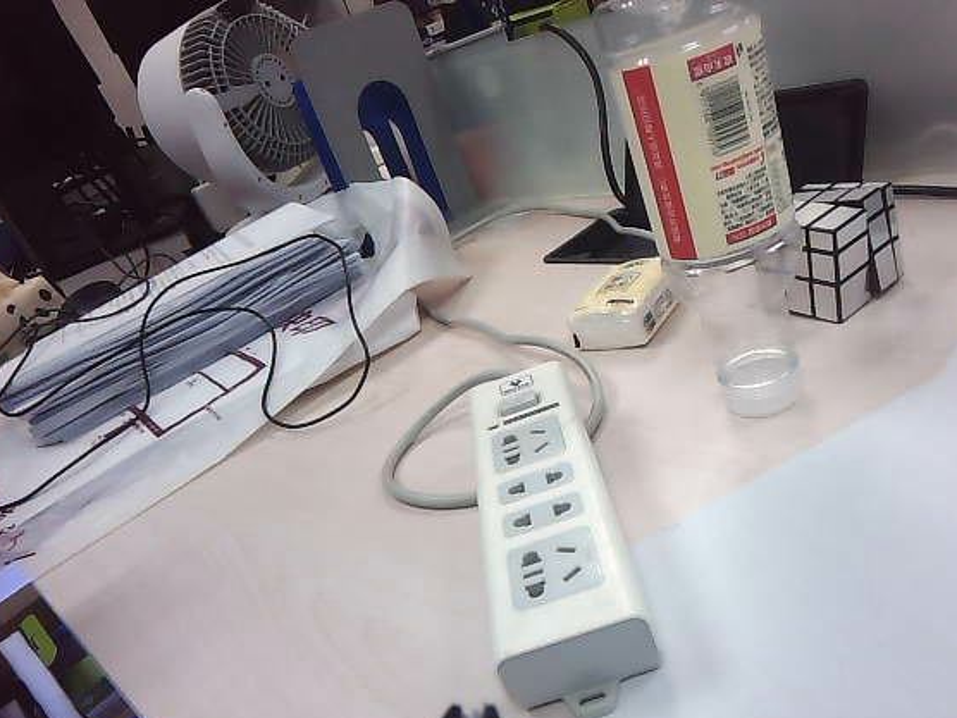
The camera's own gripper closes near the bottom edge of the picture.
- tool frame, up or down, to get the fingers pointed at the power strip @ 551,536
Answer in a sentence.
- To aim directly at the power strip @ 551,536, the end effector must shift, in its own frame, down.
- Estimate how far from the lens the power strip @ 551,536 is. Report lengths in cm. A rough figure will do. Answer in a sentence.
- The power strip @ 551,536 lies at roughly 31 cm from the camera.
